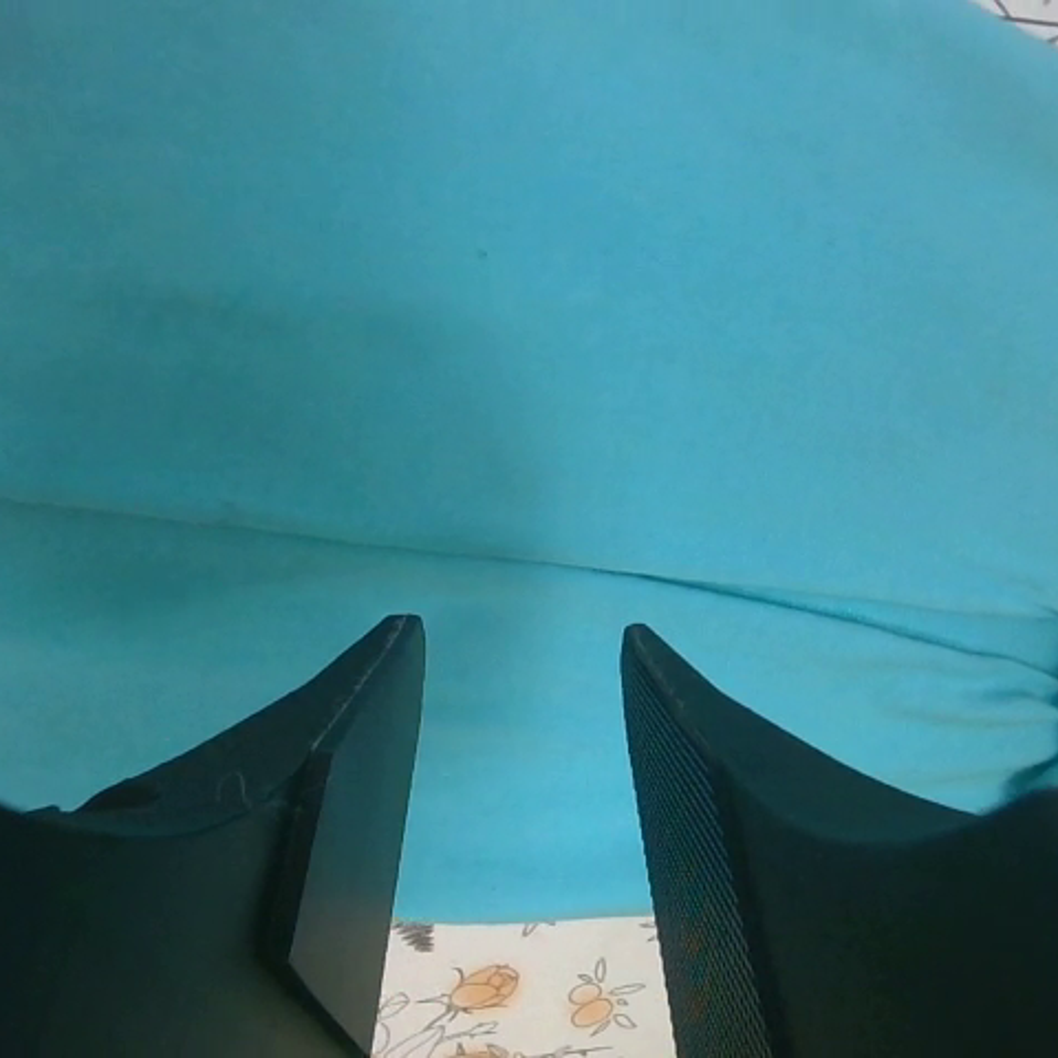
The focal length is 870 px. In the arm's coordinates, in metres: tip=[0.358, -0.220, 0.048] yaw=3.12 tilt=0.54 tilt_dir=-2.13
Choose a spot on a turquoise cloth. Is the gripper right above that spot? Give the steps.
Turquoise cloth: pixel (792, 336)
Where the gripper would land: (471, 565)
Offset right in the image ≈ 0.066 m
Offset up in the image ≈ 0.043 m
Image right, in the arm's axes = (cos(yaw), sin(yaw)) = (cos(3.12), sin(3.12)) = (-1.000, 0.022)
Image up, in the arm's axes = (-sin(yaw), cos(yaw)) = (-0.022, -1.000)
Move = offset right · image right + offset up · image up = 0.066 · (-1.000, 0.022) + 0.043 · (-0.022, -1.000) = (-0.067, -0.042) m
New position = tip + move = (0.358, -0.220) + (-0.067, -0.042) = (0.291, -0.262) m
Length of the move = √((-0.067)² + (-0.042)²) = 0.079 m
Lined up (within 0.02 m)? 0.079 ≥ 0.02, so no
